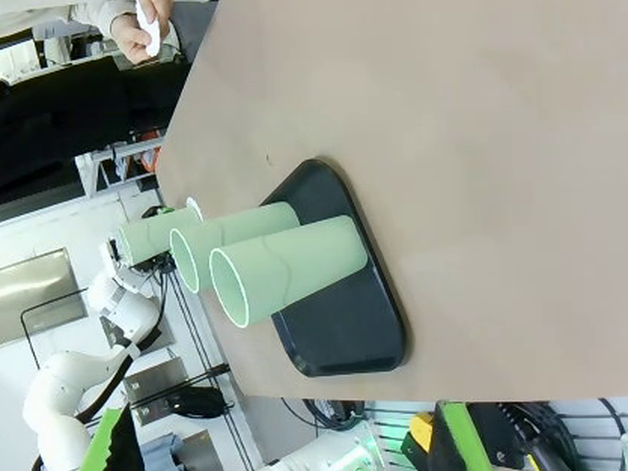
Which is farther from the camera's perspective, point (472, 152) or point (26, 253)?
point (26, 253)

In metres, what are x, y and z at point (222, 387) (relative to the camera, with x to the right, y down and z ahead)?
(-0.734, 1.226, 4.257)

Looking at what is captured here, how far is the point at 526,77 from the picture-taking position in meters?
0.366

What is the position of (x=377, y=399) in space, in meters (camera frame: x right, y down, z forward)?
(0.084, 0.212, 0.687)

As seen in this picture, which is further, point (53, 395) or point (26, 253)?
point (26, 253)

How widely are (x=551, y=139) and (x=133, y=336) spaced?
108.1cm

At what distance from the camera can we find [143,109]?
8.400 feet

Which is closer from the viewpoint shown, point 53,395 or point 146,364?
point 53,395

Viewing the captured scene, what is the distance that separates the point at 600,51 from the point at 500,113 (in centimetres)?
10.2

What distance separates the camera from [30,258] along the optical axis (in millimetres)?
3987

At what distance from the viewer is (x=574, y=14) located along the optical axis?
0.315 meters

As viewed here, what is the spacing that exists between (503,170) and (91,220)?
4339 mm

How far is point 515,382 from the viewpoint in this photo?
1.524 ft

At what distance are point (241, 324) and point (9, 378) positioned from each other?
3.951 m

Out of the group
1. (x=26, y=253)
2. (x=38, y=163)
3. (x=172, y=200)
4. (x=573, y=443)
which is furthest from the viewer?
(x=26, y=253)

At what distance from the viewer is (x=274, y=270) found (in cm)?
53.7

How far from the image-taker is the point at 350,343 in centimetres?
70.4

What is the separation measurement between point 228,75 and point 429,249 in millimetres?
425

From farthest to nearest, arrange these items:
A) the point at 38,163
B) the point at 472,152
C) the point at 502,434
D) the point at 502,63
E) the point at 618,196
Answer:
1. the point at 38,163
2. the point at 502,434
3. the point at 472,152
4. the point at 502,63
5. the point at 618,196

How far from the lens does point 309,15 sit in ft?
1.839

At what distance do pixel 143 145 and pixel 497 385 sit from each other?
322.9cm

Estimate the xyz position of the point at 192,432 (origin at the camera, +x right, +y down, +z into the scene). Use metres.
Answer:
(-0.981, 1.604, 4.179)

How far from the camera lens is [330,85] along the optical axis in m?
0.574
